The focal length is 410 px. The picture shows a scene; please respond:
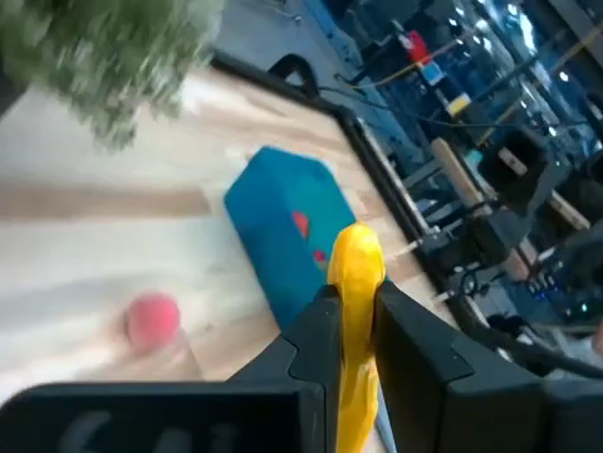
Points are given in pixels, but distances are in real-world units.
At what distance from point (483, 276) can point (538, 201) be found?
388 millimetres

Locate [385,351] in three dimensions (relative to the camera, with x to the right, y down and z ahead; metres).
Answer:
(0.019, 0.028, 0.089)

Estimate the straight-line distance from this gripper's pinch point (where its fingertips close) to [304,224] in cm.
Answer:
32.0

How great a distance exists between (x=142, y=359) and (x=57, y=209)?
0.112 meters

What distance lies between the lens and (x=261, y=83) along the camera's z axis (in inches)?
24.89

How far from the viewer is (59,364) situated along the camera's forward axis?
0.723 feet

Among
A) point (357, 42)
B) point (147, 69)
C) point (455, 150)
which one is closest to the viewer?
point (147, 69)

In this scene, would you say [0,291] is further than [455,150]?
No

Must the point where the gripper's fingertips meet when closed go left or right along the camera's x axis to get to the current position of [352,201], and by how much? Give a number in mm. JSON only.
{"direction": "right", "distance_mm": 70}

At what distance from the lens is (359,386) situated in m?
0.100

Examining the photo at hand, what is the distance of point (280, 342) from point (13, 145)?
11.04 inches

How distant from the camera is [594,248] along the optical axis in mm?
346

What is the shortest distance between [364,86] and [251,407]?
485.6cm

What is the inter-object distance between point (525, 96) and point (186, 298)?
4517 mm

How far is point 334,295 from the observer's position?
0.098m

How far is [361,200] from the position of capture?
27.56 inches

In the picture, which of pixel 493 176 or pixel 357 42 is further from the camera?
pixel 357 42

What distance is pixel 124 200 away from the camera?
314 millimetres

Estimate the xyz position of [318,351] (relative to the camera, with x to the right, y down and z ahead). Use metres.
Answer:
(0.003, 0.021, 0.068)

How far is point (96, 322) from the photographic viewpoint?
0.247 meters

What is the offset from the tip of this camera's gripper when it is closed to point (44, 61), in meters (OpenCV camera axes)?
(-0.110, -0.082, 0.045)

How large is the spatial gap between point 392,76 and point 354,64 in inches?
23.98

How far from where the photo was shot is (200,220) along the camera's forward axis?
0.366 m

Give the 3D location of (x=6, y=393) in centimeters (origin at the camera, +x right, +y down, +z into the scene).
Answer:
(-14.1, 8.0, 19.8)

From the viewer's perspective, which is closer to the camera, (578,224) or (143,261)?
(143,261)

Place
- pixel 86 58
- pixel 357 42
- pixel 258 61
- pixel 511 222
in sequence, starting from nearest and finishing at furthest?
pixel 86 58, pixel 511 222, pixel 258 61, pixel 357 42

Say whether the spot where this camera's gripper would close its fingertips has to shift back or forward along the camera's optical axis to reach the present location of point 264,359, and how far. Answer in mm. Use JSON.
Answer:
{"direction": "back", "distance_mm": 43}
